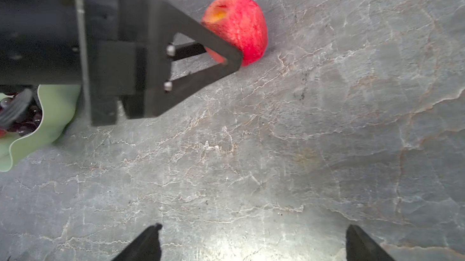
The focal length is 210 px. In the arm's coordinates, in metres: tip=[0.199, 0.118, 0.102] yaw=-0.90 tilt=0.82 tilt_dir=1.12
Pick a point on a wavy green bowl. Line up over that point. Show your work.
Wavy green bowl: pixel (27, 136)
Where the gripper would land: (297, 208)
Gap right in the picture ≈ -0.315 m
Gap up in the picture ≈ 0.069 m
Picture right, in the arm's axes = (cos(yaw), sin(yaw)) = (cos(-0.90), sin(-0.90)) = (0.622, -0.783)
Picture up, in the arm's axes = (-sin(yaw), cos(yaw)) = (0.783, 0.622)
Move = gap right × picture right + gap up × picture up = -0.315 × (0.622, -0.783) + 0.069 × (0.783, 0.622) = (-0.142, 0.290) m
Target = tip + move = (0.199, 0.118) + (-0.142, 0.290) = (0.057, 0.408) m
Distance to move = √((-0.142)² + 0.290²) = 0.323 m
Lined up already (within 0.02 m)? 0.323 ≥ 0.02, so no
